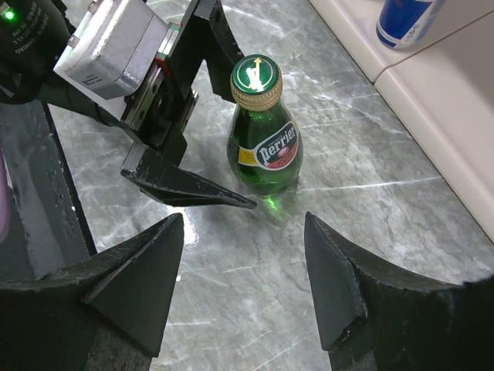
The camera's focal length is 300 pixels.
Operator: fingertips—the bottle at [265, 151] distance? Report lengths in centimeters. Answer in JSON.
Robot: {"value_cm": 7.8}
